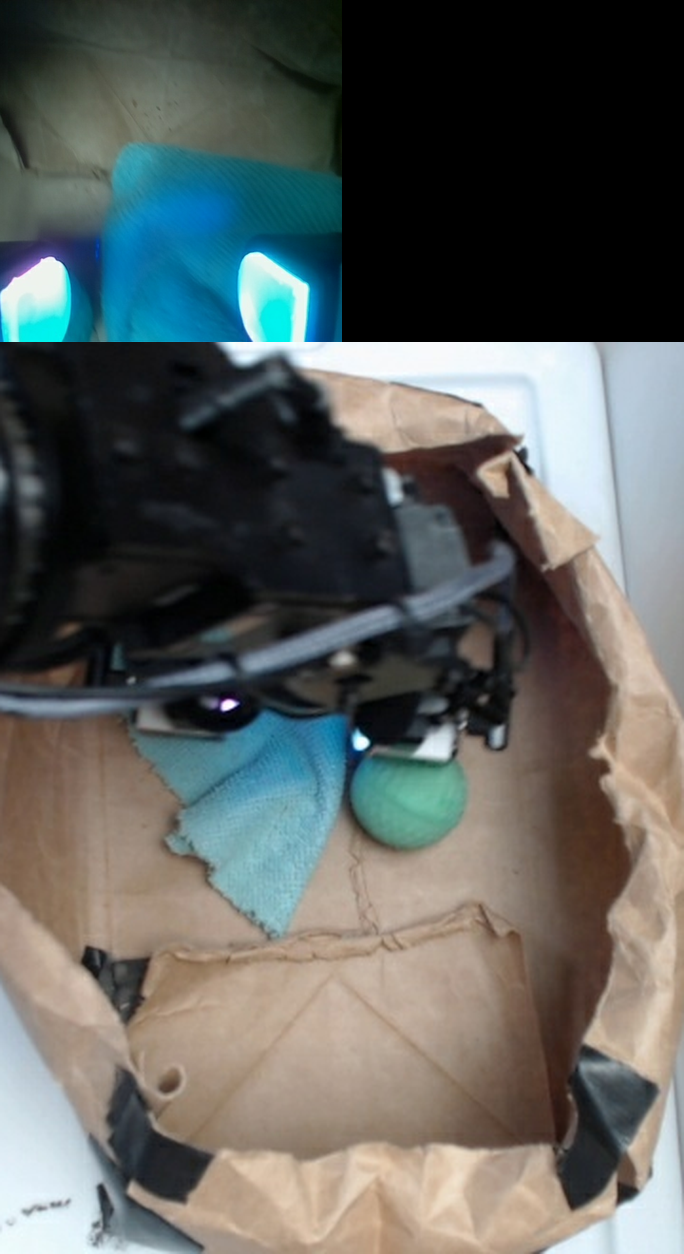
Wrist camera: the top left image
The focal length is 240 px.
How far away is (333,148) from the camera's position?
0.097m

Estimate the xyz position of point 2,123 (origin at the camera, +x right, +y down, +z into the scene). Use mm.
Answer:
(-57, -16, 72)

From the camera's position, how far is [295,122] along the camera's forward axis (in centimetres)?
9.9

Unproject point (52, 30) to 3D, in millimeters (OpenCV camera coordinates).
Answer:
(-46, -56, 86)

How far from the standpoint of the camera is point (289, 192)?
8.0 cm

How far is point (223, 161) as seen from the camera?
0.262ft

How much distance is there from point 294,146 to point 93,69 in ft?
0.286

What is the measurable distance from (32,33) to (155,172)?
0.074 metres

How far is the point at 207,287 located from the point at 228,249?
0.054 feet

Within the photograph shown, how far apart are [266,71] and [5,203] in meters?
0.123

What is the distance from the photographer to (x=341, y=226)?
3.20 inches

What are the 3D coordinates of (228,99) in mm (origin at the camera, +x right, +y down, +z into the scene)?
(24, -29, 99)

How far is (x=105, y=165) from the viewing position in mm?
92

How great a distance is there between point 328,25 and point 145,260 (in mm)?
104

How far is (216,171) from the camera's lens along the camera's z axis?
3.14 inches

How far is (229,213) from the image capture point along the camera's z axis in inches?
3.23

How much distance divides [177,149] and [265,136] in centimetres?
4.0

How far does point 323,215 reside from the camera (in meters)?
0.081
